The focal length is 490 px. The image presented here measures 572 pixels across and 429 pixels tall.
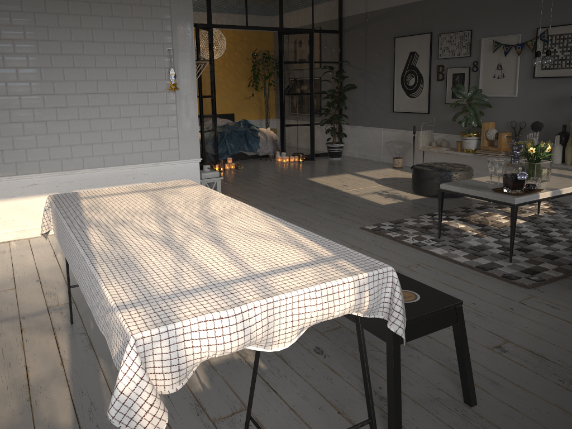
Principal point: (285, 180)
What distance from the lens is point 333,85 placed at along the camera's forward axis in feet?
31.3

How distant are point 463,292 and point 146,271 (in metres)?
2.37

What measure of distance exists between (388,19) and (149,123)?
501cm

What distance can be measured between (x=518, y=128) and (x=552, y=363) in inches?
186

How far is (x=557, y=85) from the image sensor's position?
5.99 meters

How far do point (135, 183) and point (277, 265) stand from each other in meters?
3.83

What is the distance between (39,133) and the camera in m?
4.54

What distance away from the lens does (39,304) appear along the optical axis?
318 cm

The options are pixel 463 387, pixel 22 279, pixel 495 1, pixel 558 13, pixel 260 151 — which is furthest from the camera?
pixel 260 151

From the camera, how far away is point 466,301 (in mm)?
3105

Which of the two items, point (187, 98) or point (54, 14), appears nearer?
point (54, 14)

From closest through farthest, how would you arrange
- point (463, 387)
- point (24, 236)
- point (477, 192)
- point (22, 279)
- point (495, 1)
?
point (463, 387) < point (22, 279) < point (477, 192) < point (24, 236) < point (495, 1)

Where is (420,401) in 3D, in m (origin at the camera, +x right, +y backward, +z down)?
(0.58, -2.13, 0.95)

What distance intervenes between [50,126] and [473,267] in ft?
12.7

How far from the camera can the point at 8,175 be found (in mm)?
4466

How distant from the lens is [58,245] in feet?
14.4

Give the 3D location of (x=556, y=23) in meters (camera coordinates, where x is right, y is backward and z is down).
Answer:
(3.24, -5.91, -1.88)

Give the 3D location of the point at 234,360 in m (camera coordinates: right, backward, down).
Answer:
(-0.26, -2.48, 0.90)

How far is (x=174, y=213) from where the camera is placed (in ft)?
7.41

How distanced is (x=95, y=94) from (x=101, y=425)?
3454 mm

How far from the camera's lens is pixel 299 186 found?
678cm

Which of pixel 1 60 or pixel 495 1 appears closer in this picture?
pixel 1 60

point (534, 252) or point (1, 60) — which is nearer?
point (534, 252)
